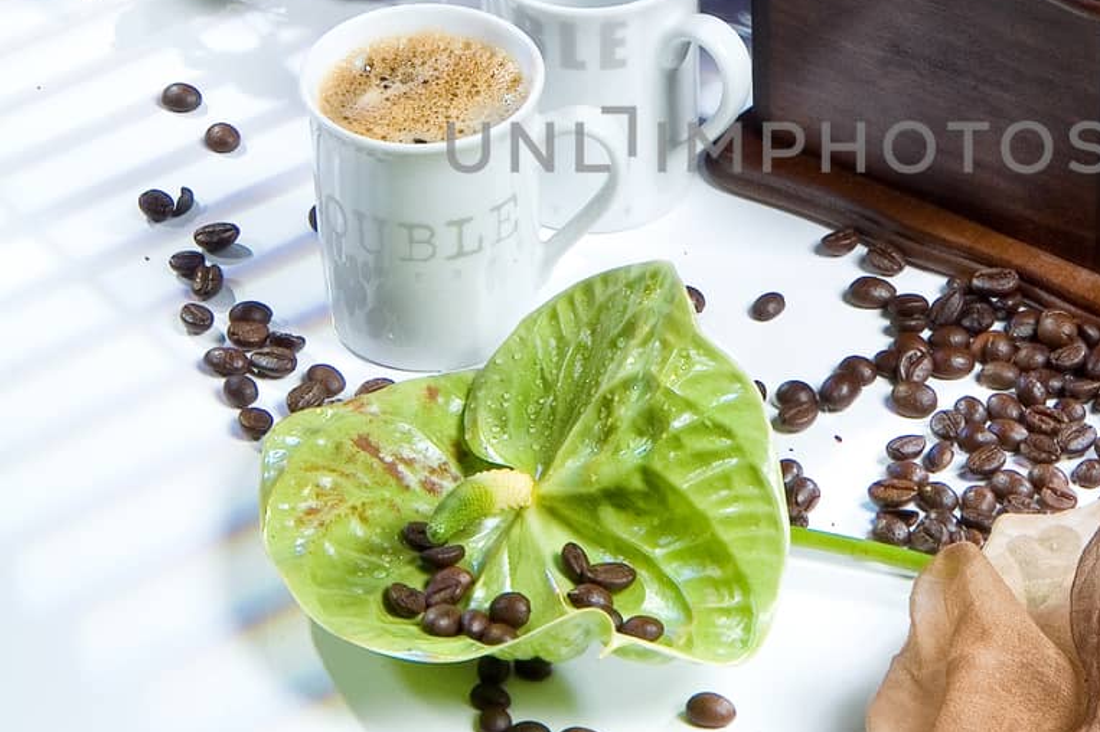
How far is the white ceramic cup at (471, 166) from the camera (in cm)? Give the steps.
Endpoints: (450, 6), (450, 372)
Real size ≈ 9.1 cm
Apparent size = 372 - 6 = 366 px
Focal length ≈ 5060 px
Distance = focal length * real size / apparent size = 5060 * 9.1 / 366 = 125.8 cm
